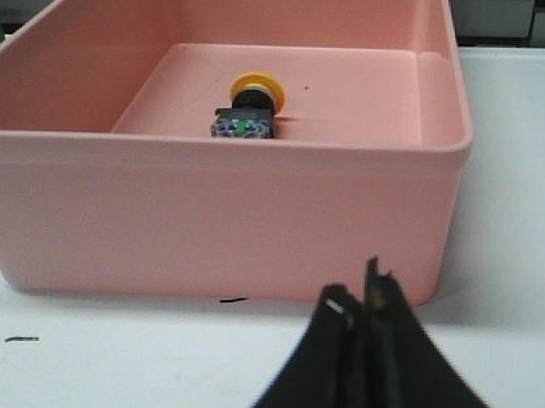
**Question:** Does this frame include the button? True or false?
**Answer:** True

